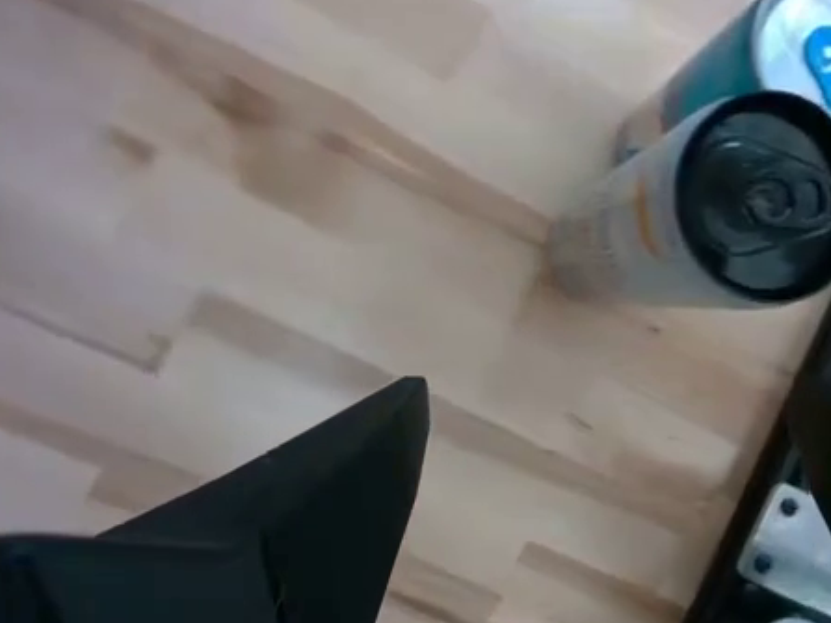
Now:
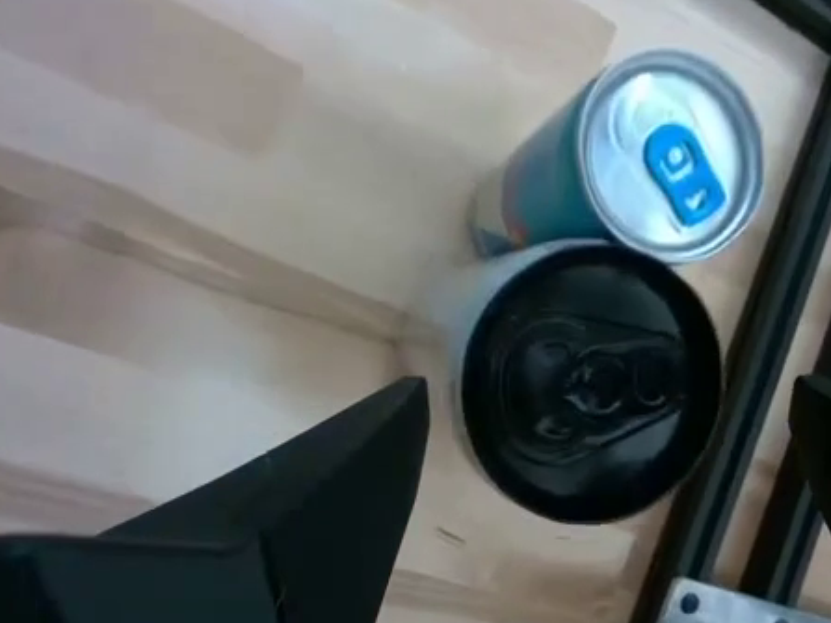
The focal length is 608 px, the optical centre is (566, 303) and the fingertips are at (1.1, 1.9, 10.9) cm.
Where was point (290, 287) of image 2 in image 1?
[468, 192]
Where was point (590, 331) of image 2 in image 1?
[767, 155]
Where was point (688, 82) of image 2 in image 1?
out of view
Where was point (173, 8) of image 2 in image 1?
out of view
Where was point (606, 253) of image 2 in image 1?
[781, 101]
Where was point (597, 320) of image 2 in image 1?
[772, 149]
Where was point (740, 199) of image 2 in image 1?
out of view
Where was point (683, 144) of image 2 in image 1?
out of view
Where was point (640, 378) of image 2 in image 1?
[801, 200]
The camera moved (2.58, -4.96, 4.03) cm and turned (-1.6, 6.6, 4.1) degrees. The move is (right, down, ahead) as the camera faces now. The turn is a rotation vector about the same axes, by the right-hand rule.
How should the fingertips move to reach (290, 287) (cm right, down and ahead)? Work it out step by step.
In image 1: (468, 192)
Lens distortion: small
Without the rotation = (468, 192) rotated by (1.6, -6.6, -4.1) degrees = (385, 181)
Parallax in y = 181 − 287 = -106 px
Pixels from centre = 181 − 303 = -122 px
Depth = (focal length × move down − pixels from centre × move ahead) / parallax = (608 × (-4.96) − (-122) × 4.03) / (-106) = (-3015.68 − (-491.66)) / (-106) = -2524.02 / (-106) = 23.8 cm
Right of the camera = (x − centre x) × depth / focal length = (290 − 566) × 23.8 / 608 = -10.8 cm
Down from the camera = (y − centre y) × depth / focal length = (287 − 303) × 23.8 / 608 = -0.6 cm
From the fingertips = (right, down, depth) − fingertips = (-10.8, -0.6, 23.8) − (1.1, 1.9, 10.9) = (-11.9, -2.5, 12.9) cm
Is that point where the fingertips would close? no
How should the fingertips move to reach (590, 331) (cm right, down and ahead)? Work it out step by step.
In image 1: (767, 155)
Lens distortion: small
Without the rotation = (767, 155) rotated by (1.6, -6.6, -4.1) degrees = (682, 130)
Parallax in y = 130 − 331 = -201 px
Pixels from centre = 130 − 303 = -173 px
Depth = (focal length × move down − pixels from centre × move ahead) / parallax = (608 × (-4.96) − (-173) × 4.03) / (-201) = (-3015.68 − (-697.19)) / (-201) = -2318.49 / (-201) = 11.5 cm
Right of the camera = (x − centre x) × depth / focal length = (590 − 566) × 11.5 / 608 = 0.5 cm
Down from the camera = (y − centre y) × depth / focal length = (331 − 303) × 11.5 / 608 = 0.5 cm
From the fingertips = (right, down, depth) − fingertips = (0.5, 0.5, 11.5) − (1.1, 1.9, 10.9) = (-0.6, -1.4, 0.6) cm
Is that point where the fingertips would close? maybe
